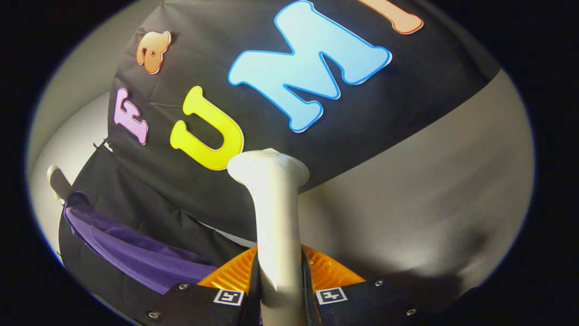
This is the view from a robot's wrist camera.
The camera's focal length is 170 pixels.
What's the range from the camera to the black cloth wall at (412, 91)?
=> Around 32.2 cm.
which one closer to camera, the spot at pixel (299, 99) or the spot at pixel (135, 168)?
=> The spot at pixel (299, 99).
